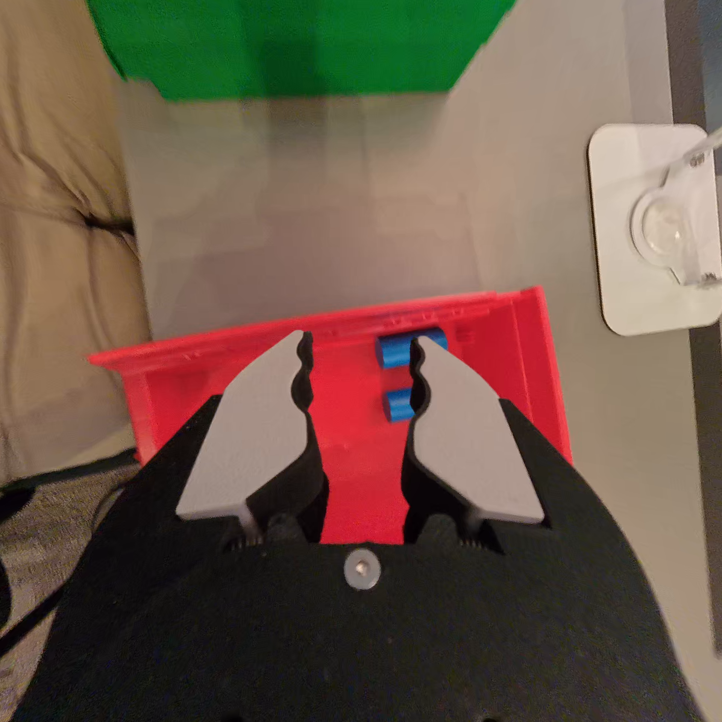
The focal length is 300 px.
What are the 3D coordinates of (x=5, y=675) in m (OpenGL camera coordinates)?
(-0.971, -0.859, -0.827)

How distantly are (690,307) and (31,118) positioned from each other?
68.8cm

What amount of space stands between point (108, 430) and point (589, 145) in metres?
0.58

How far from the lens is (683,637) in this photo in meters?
0.36

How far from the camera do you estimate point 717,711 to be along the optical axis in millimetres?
368

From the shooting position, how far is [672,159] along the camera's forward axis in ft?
1.13

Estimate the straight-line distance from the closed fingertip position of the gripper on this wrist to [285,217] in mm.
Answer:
192

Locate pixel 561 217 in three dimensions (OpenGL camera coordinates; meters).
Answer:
(0.216, 0.155, -0.326)

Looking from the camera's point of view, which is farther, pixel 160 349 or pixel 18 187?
pixel 18 187

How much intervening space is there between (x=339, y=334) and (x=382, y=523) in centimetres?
19.1

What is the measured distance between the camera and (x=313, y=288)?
0.28 meters

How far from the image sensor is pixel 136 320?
11.44 inches

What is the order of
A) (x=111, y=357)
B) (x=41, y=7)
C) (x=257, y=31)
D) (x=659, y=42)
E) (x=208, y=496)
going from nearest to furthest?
(x=208, y=496) → (x=111, y=357) → (x=257, y=31) → (x=41, y=7) → (x=659, y=42)

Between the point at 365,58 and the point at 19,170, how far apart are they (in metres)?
0.30

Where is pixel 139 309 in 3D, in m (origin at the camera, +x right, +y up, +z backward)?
(-0.215, 0.050, -0.294)

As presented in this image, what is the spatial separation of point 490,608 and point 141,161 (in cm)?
35.7

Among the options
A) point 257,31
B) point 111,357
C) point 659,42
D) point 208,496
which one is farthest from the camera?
point 659,42

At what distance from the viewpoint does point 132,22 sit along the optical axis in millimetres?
188

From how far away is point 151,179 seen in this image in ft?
0.84

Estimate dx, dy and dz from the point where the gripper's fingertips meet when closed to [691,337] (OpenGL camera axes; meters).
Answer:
(0.391, 0.017, -0.215)

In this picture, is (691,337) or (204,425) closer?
(204,425)

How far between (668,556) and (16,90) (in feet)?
2.60

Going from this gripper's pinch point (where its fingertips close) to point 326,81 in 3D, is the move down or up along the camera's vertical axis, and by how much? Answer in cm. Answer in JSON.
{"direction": "up", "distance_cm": 23.1}

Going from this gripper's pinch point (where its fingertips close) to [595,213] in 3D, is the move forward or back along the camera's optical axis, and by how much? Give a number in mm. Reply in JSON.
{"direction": "forward", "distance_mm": 186}

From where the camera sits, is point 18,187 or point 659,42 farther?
point 659,42

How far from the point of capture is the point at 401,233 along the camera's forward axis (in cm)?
29.6

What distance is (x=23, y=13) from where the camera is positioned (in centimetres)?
24.5
